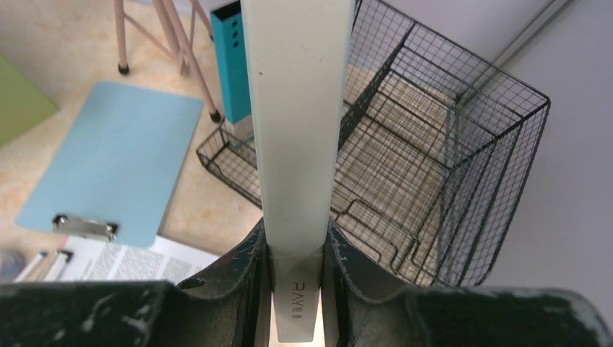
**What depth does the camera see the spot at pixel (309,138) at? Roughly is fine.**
About 3in from the camera.

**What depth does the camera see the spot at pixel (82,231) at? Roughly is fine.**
About 19in from the camera.

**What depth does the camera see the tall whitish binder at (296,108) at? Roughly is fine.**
About 3in from the camera.

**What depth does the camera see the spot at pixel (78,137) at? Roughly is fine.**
About 22in from the camera.

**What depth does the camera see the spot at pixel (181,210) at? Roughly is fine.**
About 22in from the camera.

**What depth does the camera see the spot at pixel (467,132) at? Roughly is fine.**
About 27in from the camera.

